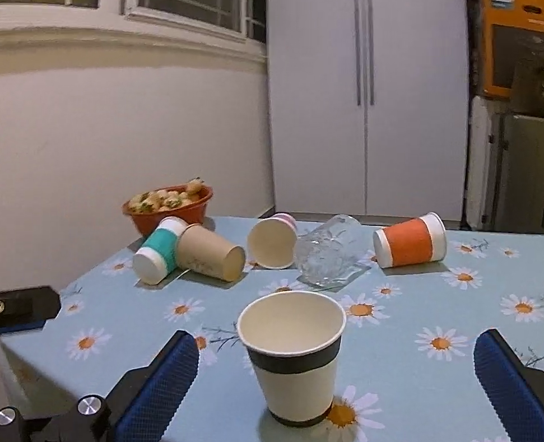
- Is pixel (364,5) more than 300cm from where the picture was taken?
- nope
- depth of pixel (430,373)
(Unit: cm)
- Depth: 26.5cm.
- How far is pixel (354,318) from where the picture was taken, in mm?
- Roughly 365mm from the viewpoint.
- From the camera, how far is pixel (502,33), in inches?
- It's 38.9in away.
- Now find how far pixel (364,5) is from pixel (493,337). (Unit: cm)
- Somewhere around 176.0cm.
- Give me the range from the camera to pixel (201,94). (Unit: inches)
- 50.1in, roughly.
